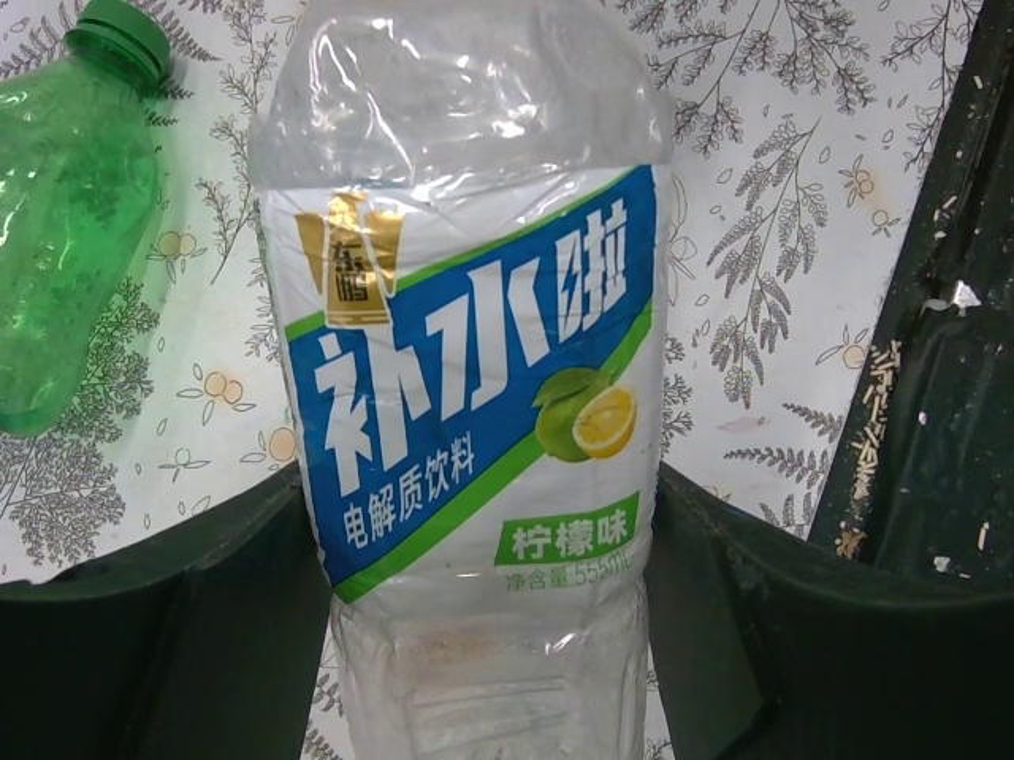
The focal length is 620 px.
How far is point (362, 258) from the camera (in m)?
0.084
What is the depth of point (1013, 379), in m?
0.222
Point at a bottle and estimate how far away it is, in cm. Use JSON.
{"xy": [460, 159], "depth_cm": 8.5}
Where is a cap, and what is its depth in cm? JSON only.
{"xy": [149, 46], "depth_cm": 23.3}
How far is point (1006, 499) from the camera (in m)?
0.220
